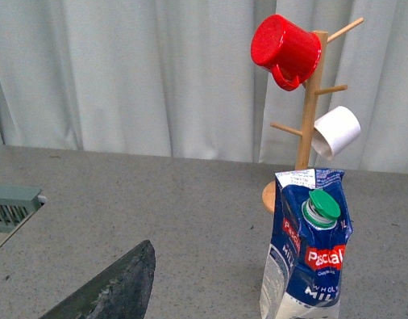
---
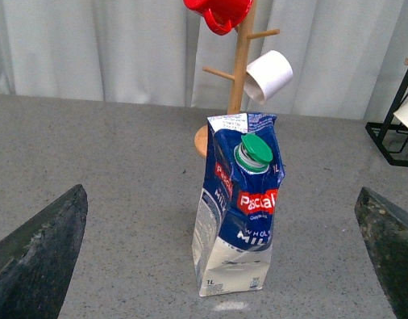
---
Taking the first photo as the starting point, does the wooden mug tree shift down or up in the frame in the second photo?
up
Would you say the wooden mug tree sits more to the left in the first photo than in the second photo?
no
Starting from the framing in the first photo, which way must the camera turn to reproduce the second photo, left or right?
right
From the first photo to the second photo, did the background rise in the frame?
yes
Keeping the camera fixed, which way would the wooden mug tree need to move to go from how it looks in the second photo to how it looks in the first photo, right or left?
right
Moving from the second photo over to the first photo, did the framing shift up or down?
up
